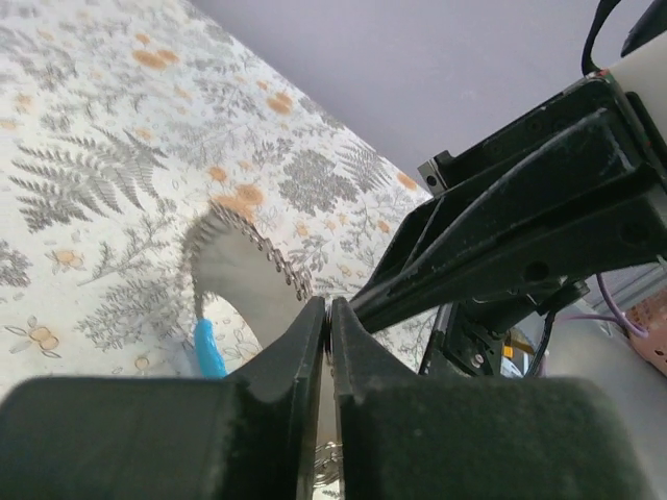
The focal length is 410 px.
The photo places pixel (x=305, y=144) at a depth of 571 millimetres.
From the viewpoint of this photo, pixel (x=458, y=289) is 153 millimetres away.
A string stretched from pixel (x=467, y=82) to pixel (x=290, y=155) would measure 335 millimetres.
The camera is separated from pixel (x=490, y=231) by 148 millimetres.
The depth of pixel (x=467, y=82) is 651 millimetres.
Along the camera's viewing axis, pixel (x=121, y=243) is 301 millimetres out.
Of the two, pixel (x=126, y=93) and pixel (x=290, y=155), the one nearest the camera is pixel (x=126, y=93).
In the real scene, pixel (x=490, y=231) and pixel (x=121, y=243) are separated by 265 millimetres, point to point.
